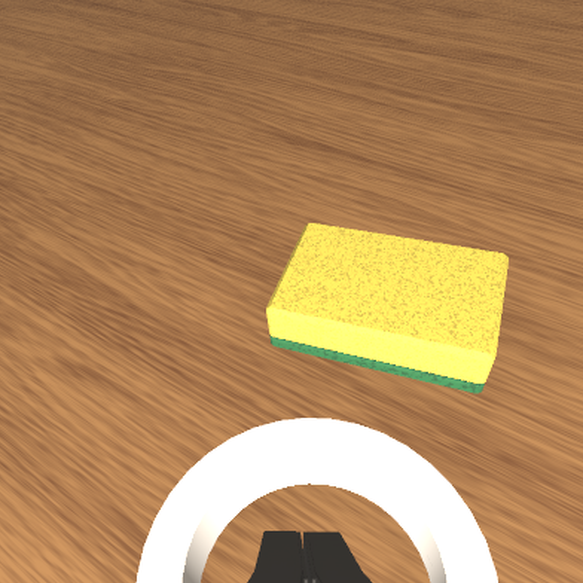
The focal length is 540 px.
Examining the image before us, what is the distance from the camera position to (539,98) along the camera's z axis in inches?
14.20

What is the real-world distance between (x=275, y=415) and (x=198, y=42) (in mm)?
362

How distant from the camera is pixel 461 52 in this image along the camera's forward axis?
41.1 cm

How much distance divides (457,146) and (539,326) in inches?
5.45

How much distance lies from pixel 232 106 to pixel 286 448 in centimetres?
27.7

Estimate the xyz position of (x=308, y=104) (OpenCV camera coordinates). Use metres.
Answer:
(0.011, -0.126, 0.377)

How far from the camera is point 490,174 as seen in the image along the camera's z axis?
311 millimetres

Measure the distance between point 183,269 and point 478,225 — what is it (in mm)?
153

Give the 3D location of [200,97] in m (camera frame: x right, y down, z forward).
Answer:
(-0.067, -0.139, 0.396)

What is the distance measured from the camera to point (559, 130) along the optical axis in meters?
0.336

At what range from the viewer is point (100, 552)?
18.0cm

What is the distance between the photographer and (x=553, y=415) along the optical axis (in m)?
0.208

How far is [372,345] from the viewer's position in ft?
0.702

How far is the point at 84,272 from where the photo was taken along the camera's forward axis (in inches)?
10.96
